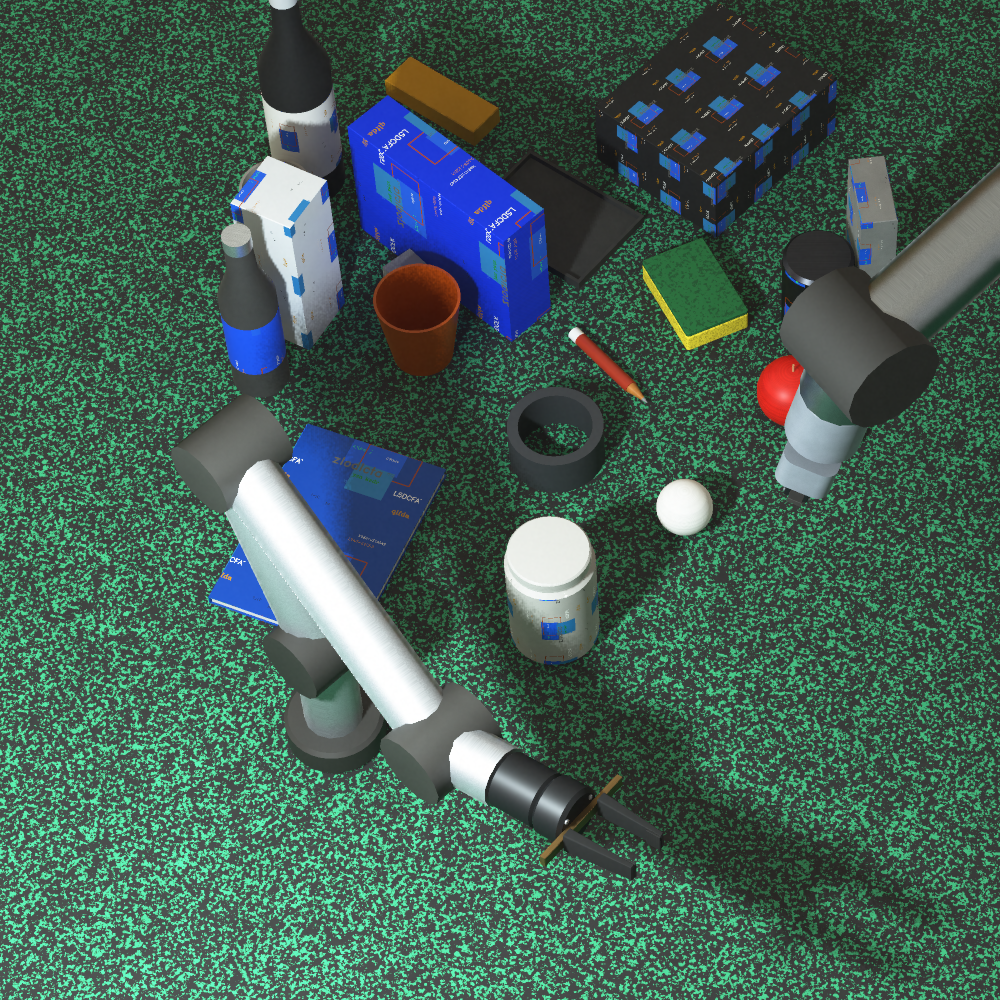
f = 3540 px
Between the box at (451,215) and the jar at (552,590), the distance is 1.5 feet.
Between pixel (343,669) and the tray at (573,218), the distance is 2.3 feet.
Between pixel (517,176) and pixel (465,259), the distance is 0.7 feet.
